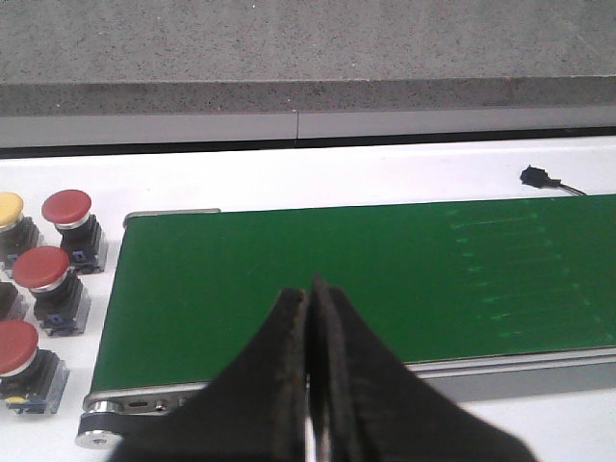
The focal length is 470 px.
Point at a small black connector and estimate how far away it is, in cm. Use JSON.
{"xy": [535, 177], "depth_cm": 55.3}
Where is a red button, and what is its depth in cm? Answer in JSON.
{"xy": [64, 207], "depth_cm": 39.5}
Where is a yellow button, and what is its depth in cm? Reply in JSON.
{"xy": [12, 204], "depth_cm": 39.5}
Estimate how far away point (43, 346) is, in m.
0.391
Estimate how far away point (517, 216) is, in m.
0.420
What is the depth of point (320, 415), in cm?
9.8
